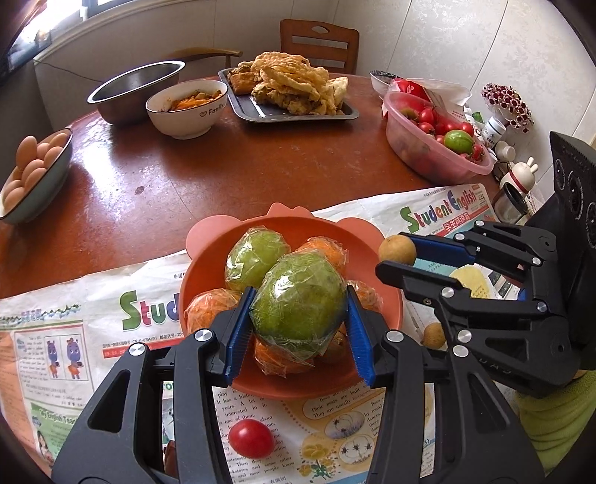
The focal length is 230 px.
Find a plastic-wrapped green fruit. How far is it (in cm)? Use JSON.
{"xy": [297, 309], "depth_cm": 8.9}
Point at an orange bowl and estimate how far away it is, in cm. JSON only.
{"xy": [212, 239], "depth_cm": 15.8}
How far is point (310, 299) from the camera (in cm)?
9.3
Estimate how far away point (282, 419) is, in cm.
12.1
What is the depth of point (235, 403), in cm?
12.2
